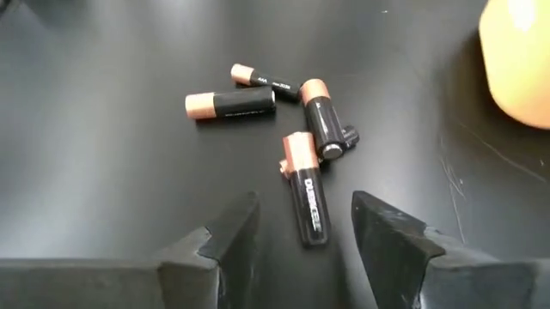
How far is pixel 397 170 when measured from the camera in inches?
5.57

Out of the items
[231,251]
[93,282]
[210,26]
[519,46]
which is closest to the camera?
[93,282]

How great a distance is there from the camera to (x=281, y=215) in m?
0.139

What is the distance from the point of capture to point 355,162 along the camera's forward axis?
14.6 cm

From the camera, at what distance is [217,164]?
15.2 centimetres

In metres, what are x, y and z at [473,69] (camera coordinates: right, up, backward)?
(0.115, 0.050, -0.160)

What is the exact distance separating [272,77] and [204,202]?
80mm

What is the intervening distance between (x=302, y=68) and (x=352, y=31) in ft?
0.137

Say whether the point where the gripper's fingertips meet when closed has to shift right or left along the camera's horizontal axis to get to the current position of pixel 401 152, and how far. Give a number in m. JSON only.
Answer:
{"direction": "right", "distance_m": 0.054}

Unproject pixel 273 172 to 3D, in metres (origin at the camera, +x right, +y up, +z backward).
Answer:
(-0.001, -0.009, -0.147)

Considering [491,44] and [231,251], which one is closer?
[231,251]

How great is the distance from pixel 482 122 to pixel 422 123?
0.033m

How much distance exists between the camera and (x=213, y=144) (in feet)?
0.515

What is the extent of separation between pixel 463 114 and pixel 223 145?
0.436 feet

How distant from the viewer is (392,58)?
6.51 inches

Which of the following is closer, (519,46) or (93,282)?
(93,282)

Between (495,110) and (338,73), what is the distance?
8.8 centimetres

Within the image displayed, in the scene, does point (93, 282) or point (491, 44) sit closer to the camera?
point (93, 282)

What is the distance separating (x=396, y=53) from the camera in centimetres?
16.6

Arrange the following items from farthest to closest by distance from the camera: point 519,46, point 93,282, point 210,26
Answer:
1. point 210,26
2. point 519,46
3. point 93,282

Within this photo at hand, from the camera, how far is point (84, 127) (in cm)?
16.9

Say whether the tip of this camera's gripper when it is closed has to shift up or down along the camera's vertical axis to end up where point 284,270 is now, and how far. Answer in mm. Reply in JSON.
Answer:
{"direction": "down", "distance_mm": 35}

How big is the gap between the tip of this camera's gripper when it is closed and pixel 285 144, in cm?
4.1

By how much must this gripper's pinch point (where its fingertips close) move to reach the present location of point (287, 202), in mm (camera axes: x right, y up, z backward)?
(-5, -5, -32)

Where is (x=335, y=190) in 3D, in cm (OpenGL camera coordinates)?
(3.0, -1.8, -14.2)

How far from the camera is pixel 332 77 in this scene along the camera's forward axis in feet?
0.544

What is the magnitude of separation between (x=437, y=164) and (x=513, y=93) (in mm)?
50
